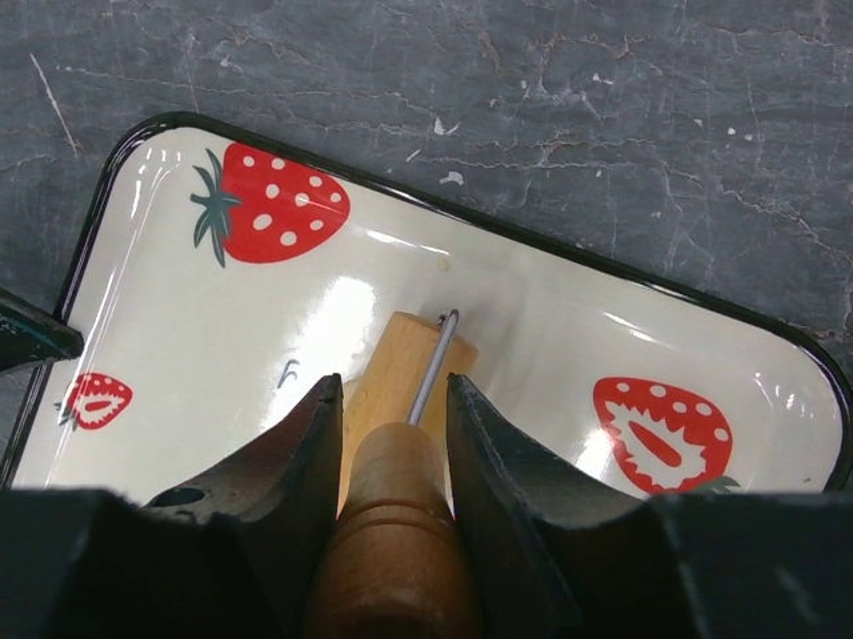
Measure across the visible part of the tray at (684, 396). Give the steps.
Actual size: about 35.5 cm
Edges: (64, 296), (848, 386)
Size in the image = sqrt((848 - 64)^2 + (386 - 296)^2) = 789 px
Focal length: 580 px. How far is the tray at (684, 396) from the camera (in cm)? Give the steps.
Distance from the camera = focal length * actual size / size in the image = 580 * 35.5 / 789 = 26.1 cm
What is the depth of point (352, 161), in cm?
27.9
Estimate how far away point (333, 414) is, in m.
0.117
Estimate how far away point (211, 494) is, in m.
0.075
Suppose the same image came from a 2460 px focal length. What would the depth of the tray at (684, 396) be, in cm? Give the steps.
Distance from the camera = focal length * actual size / size in the image = 2460 * 35.5 / 789 = 110.7 cm
